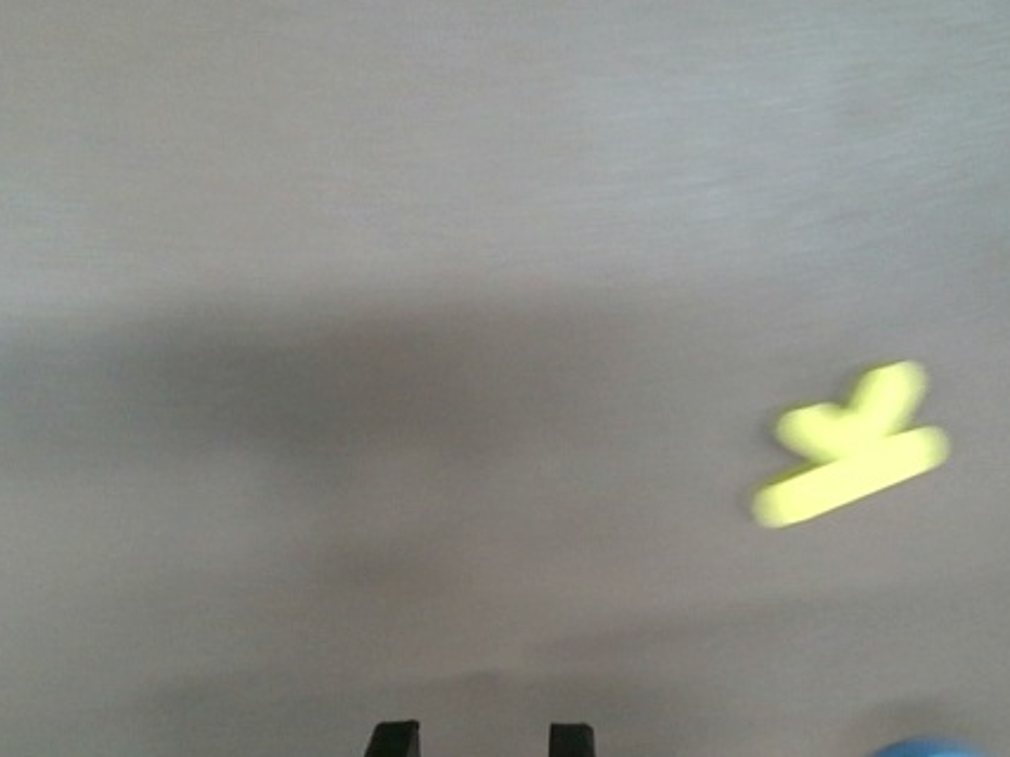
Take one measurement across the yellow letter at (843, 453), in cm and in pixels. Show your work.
Real span ≈ 2.0 cm
Edge pixels: (822, 402), (861, 498)
Span in pixels = √((861 - 822)² + (498 - 402)²) = 104 px
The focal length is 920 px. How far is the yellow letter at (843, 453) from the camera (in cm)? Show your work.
Distance = focal length × real span / span in pixels = 920 × 2.0 / 104 = 17.7 cm
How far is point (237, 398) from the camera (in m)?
0.179
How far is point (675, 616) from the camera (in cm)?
18.7
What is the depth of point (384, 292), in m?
0.175
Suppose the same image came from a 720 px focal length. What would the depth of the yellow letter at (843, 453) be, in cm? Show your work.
Distance = focal length × real span / span in pixels = 720 × 2.0 / 104 = 13.8 cm
